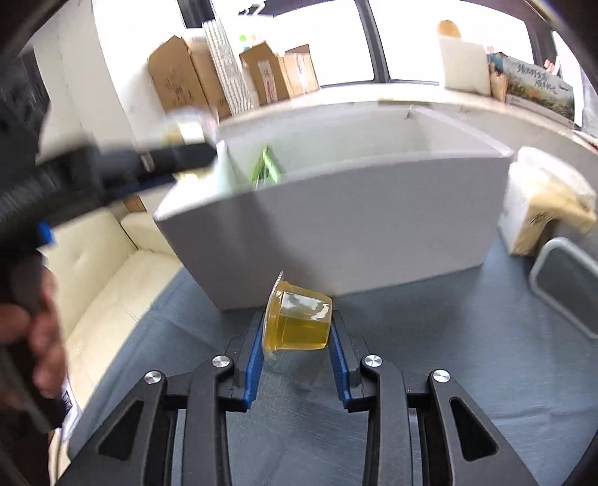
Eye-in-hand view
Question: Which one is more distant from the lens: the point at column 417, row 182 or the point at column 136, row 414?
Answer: the point at column 417, row 182

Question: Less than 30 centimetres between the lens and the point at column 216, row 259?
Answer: yes

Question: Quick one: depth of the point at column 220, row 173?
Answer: 27.6 centimetres

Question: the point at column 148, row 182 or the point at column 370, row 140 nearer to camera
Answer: the point at column 148, row 182

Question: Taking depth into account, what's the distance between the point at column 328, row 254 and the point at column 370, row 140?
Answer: 21.7 centimetres

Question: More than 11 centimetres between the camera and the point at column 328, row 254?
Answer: yes

